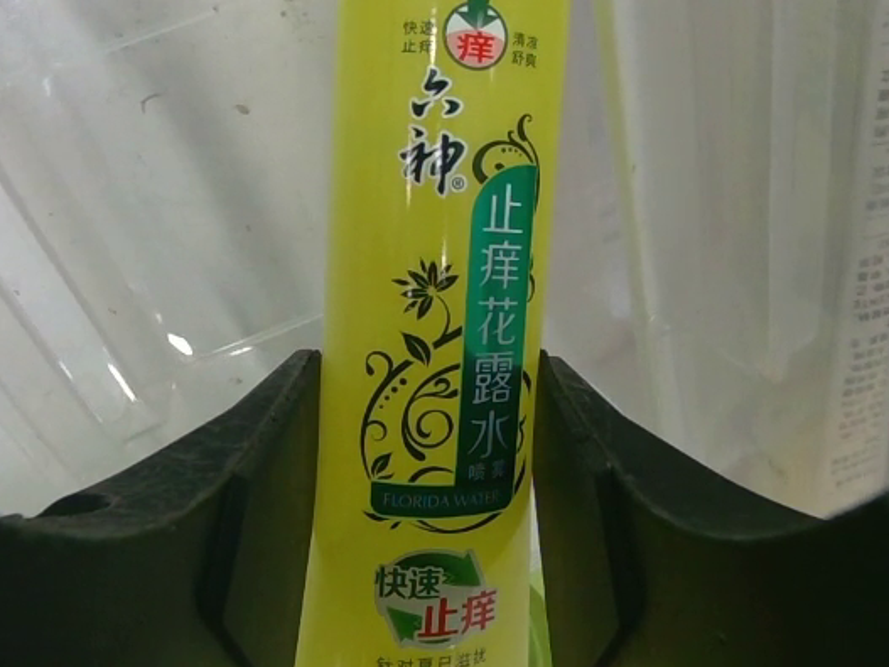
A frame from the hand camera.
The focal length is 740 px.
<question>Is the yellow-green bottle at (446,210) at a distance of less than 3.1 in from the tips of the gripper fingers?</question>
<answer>yes</answer>
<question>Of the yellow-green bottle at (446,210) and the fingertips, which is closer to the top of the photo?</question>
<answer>the yellow-green bottle at (446,210)</answer>
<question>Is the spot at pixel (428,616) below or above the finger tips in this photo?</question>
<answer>below</answer>
